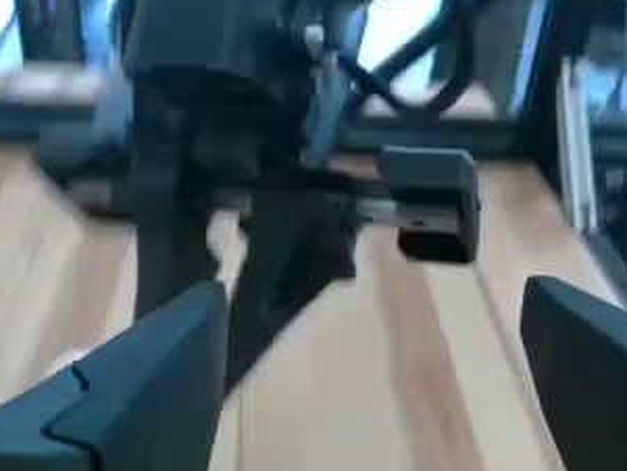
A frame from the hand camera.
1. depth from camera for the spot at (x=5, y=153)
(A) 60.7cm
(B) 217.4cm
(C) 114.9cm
(A) 60.7cm
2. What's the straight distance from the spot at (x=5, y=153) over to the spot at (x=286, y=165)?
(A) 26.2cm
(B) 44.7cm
(B) 44.7cm
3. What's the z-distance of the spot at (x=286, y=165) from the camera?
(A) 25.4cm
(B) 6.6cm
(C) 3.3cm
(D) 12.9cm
(A) 25.4cm
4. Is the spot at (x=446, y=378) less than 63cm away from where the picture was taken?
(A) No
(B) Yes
(B) Yes
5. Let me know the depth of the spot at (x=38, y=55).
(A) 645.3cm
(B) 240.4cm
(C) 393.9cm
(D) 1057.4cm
(B) 240.4cm
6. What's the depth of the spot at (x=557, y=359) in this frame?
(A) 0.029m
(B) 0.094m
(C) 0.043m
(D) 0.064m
(B) 0.094m
